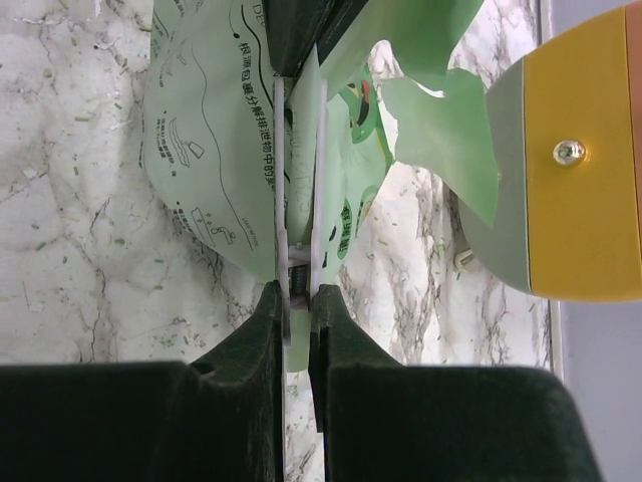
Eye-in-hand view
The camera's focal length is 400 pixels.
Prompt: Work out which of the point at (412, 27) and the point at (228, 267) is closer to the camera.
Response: The point at (412, 27) is in front.

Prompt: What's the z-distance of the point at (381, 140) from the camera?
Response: The point at (381, 140) sits about 26 centimetres away.

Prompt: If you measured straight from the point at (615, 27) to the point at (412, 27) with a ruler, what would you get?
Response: Best guess: 27 centimetres.

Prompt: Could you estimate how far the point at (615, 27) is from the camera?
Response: Depth: 30 centimetres.

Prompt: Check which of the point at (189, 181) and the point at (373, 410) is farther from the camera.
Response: The point at (189, 181), it's more distant.

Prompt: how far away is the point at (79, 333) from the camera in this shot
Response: Looks like 25 centimetres.

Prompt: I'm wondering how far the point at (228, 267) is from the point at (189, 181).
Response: 12 centimetres or so.

